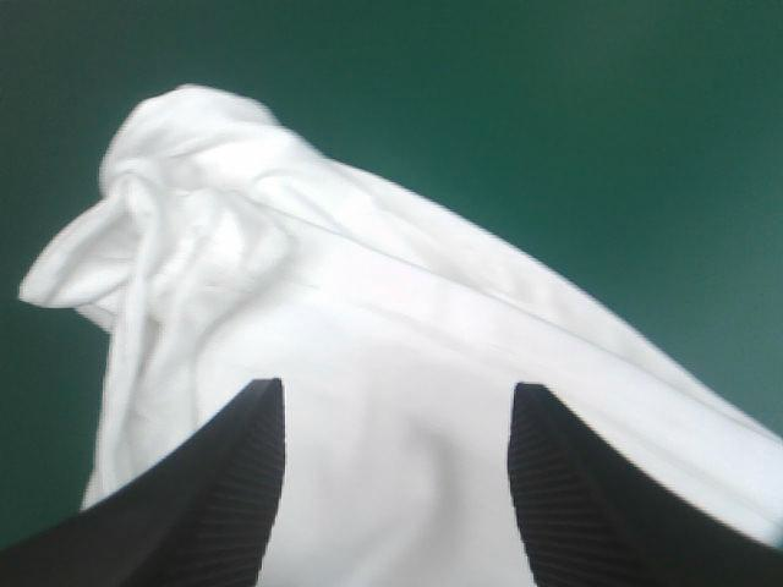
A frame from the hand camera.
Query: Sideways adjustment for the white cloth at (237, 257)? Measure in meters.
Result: Just about 0.067 meters left.
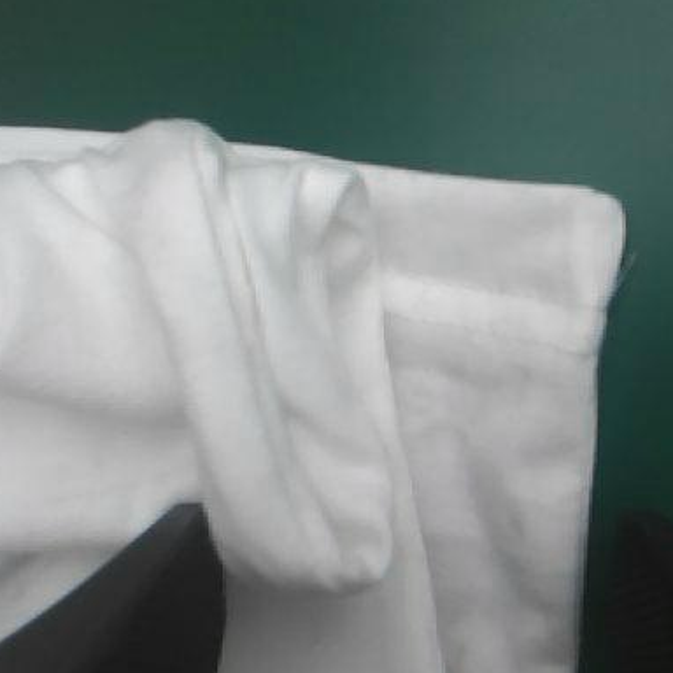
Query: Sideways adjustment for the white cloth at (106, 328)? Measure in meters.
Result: Just about 0.043 meters left.
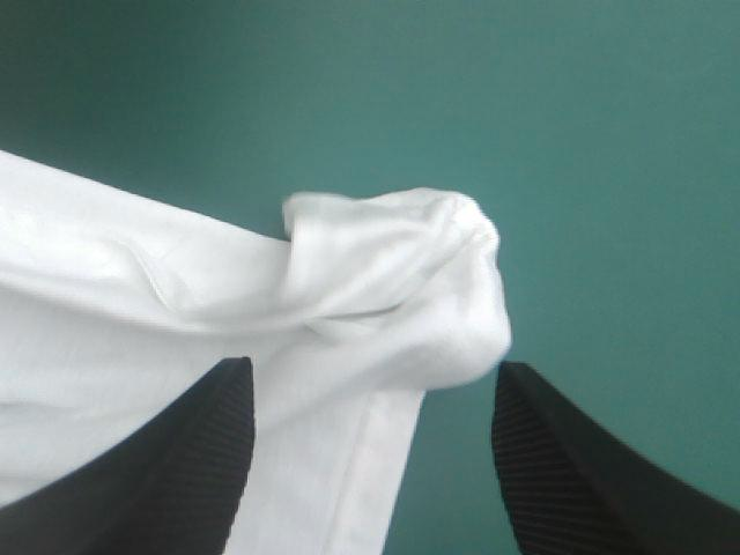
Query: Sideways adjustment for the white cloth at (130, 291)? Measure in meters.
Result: Just about 0.092 meters left.
